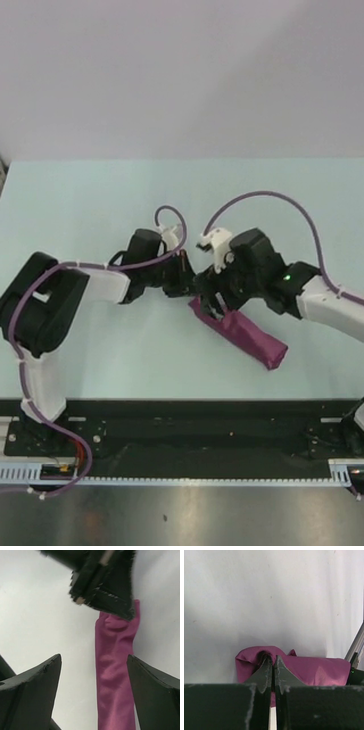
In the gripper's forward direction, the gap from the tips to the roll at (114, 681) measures 0.5 in.
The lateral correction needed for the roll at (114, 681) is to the right.
